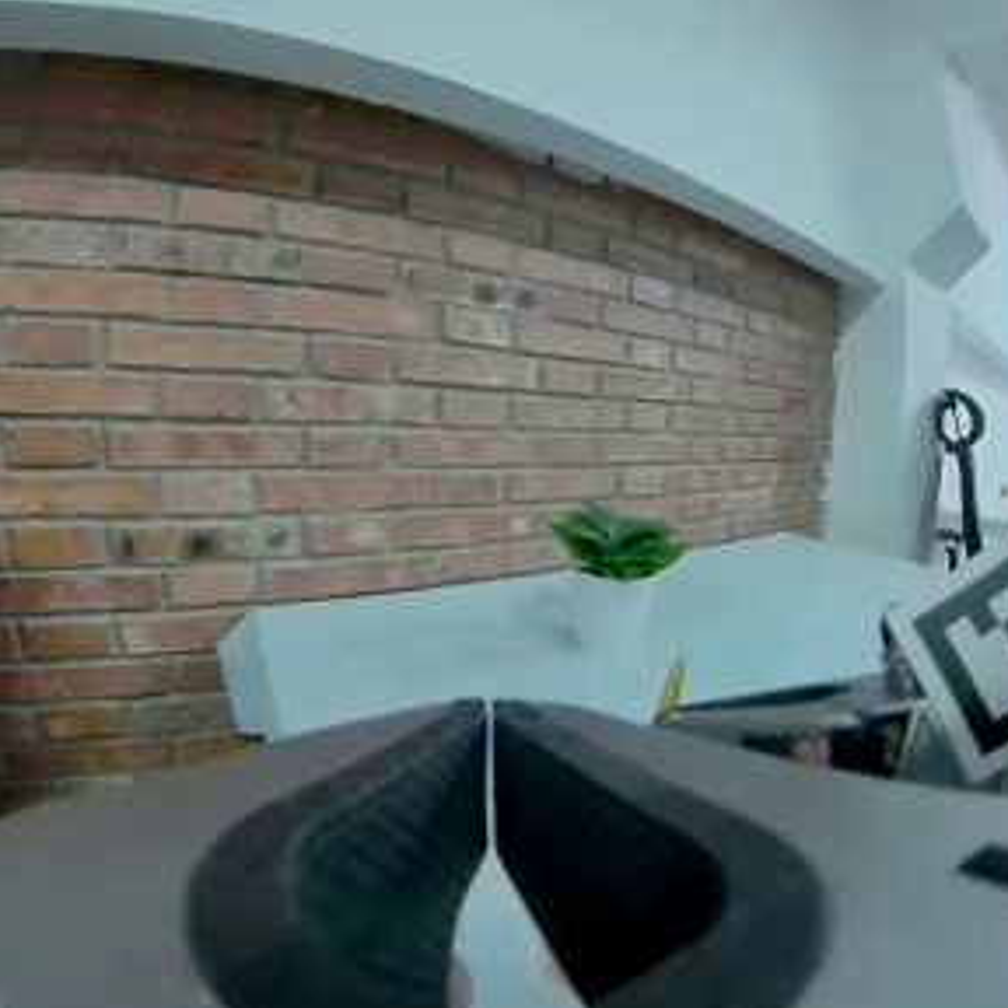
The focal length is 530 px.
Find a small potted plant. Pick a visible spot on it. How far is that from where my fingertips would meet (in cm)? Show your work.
Where the fingertips would meet: at (536, 685), depth ≈ 11.0 cm
Small potted plant: at (617, 554), depth ≈ 56.7 cm
Ahead = object depth - fingertip depth = 56.7 - 11.0 = 45.7 cm
Right of the fingertips ≈ 12.2 cm
Down from the fingertips ≈ 7.1 cm
Total distance = √(ahead² + right² + down²) = √(45.7² + 12.2² + 7.1²) = 47.8 cm
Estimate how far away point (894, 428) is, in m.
1.223
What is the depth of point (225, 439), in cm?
59.7
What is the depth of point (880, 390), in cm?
125.1
